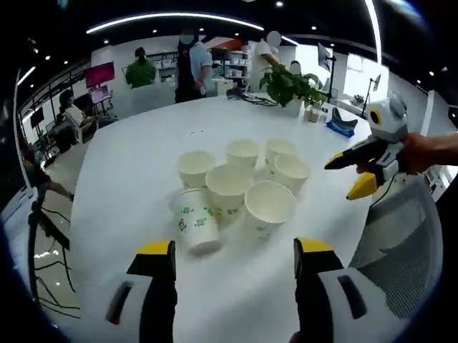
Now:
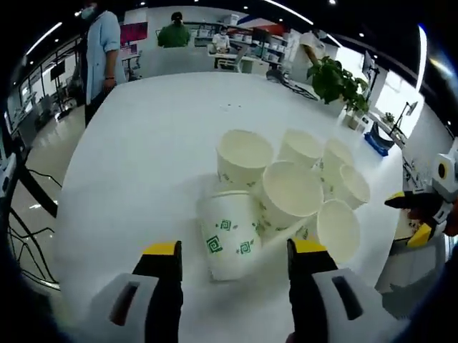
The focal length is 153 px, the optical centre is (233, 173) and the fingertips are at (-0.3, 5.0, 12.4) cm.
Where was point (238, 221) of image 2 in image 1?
[194, 206]
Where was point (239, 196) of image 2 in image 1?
[193, 192]
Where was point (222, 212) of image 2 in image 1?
[183, 203]
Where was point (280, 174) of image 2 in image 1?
[219, 173]
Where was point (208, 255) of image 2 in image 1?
[180, 233]
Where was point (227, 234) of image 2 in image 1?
[188, 216]
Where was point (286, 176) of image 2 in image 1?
[224, 173]
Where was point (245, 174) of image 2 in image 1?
[197, 178]
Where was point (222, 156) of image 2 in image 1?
[179, 170]
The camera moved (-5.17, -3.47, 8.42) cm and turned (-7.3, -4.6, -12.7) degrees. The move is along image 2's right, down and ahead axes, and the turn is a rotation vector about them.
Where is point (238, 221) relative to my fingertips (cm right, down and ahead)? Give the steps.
In image 1: (194, 206)
Lens distortion: small
Without the rotation = (194, 206) rotated by (7.3, 4.6, 12.7) degrees = (203, 178)
Shift in y = 178 − 221 = -43 px
Pixels from centre = 178 − 173 = 5 px
Depth = (focal length × move down − pixels from centre × move ahead) / shift = (153 × (-3.47) − 5 × 8.42) / (-43) = (-530.91 − 42.1) / (-43) = -573.01 / (-43) = 13.3 cm
Right of the camera = (x − centre x) × depth / focal length = (238 − 233) × 13.3 / 153 = 0.4 cm
Down from the camera = (y − centre y) × depth / focal length = (221 − 173) × 13.3 / 153 = 4.2 cm
Offset = (right, down, depth) − fingertips = (0.4, 4.2, 13.3) − (-0.3, 5.0, 12.4) = (0.7, -0.8, 0.9) cm
Is that point where the fingertips would close? maybe
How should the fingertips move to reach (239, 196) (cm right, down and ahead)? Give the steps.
In image 1: (193, 192)
Lens distortion: too large to triangulate
Estimated depth ≈ 15.0 cm
Right of the camera = (x − centre x) × depth / focal length = (239 − 233) × 15.0 / 153 = 0.6 cm
Down from the camera = (y − centre y) × depth / focal length = (196 − 173) × 15.0 / 153 = 2.3 cm
Offset = (right, down, depth) − fingertips = (0.6, 2.3, 15.0) − (-0.3, 5.0, 12.4) = (0.9, -2.7, 2.6) cm
Is that point where the fingertips would close? no
